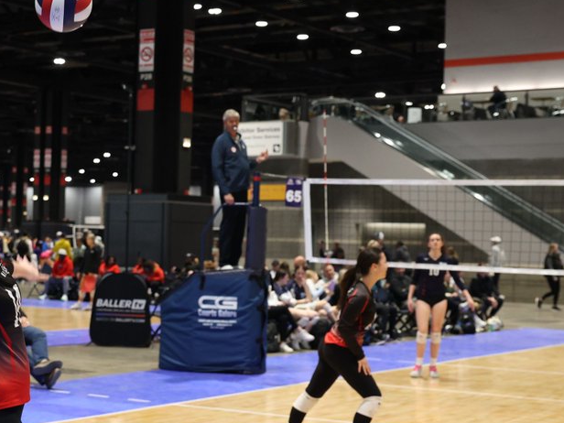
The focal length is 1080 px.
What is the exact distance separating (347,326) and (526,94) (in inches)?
778

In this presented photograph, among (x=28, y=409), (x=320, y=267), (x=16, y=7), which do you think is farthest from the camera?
(x=16, y=7)

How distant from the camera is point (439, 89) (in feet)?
129

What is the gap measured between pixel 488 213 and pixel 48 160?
1639 centimetres

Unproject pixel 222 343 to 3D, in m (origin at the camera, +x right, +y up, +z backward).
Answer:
(-0.69, -1.55, -12.63)

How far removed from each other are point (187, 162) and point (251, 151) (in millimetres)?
11427

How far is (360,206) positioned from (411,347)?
13.2 metres

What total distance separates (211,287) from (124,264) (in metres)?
3.78

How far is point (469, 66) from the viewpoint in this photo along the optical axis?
27.7m

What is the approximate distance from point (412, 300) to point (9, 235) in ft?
77.1

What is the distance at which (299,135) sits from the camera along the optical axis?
28411 mm

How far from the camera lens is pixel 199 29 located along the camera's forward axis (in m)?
31.4

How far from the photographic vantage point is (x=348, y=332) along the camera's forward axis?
7515 millimetres

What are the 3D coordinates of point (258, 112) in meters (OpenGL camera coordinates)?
(-0.62, 2.62, -28.46)

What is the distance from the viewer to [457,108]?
26.9m

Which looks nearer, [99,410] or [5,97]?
[99,410]

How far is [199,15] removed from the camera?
28.9 m

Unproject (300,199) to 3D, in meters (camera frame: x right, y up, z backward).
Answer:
(0.31, 0.21, -18.16)

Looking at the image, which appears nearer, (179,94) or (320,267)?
(179,94)

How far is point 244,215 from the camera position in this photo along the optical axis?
41.6ft

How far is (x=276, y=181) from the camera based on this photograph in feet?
97.0

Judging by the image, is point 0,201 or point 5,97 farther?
point 0,201

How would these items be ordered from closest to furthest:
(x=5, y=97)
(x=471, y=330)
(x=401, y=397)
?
(x=401, y=397) < (x=471, y=330) < (x=5, y=97)
